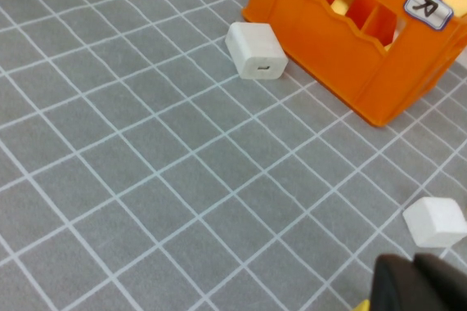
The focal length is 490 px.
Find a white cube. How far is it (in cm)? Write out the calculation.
Position in the image: (437, 222)
Endpoints: (410, 234), (460, 210)
Apparent size = √((460 − 410)² + (234 − 210)²) = 55 px
Physical size ≈ 4.5 cm
Depth = focal length × physical size / apparent size = 490 × 4.5 / 55 = 40.1 cm
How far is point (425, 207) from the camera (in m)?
0.404
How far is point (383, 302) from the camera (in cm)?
10.7
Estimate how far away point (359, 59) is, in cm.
48.7
